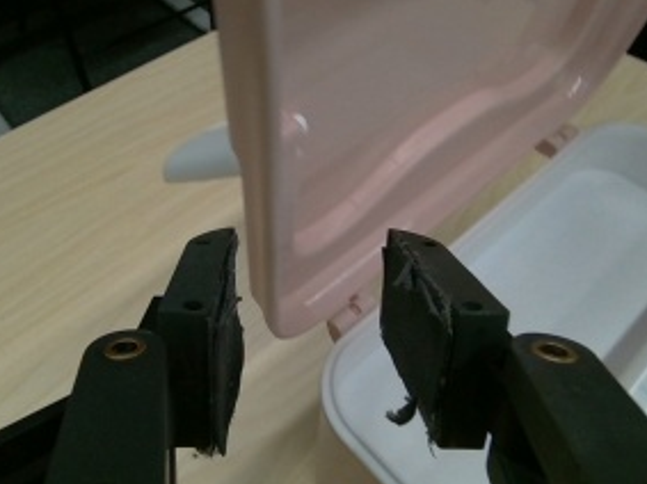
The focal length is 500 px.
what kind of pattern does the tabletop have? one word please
woodgrain
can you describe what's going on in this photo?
two black gripper fingers are on either side of the edge of an open lid. the lid belongs to a plastic container with a white inside, sitting on a light table. there's a darker area in the background past the table's edge.
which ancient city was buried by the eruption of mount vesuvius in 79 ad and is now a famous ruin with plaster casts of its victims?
pompeii, in italy
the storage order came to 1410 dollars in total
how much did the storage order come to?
it came to 1410 dollars.
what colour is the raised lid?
the lid is a pale pink.
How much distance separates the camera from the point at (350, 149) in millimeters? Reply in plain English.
Roughly 177 millimeters from the viewpoint.
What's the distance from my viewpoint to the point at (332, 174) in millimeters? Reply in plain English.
Maybe 175 millimeters.
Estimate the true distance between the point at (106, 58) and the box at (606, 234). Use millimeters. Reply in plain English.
Approximately 1682 millimeters.
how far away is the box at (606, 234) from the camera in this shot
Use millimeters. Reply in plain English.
255 millimeters or so.
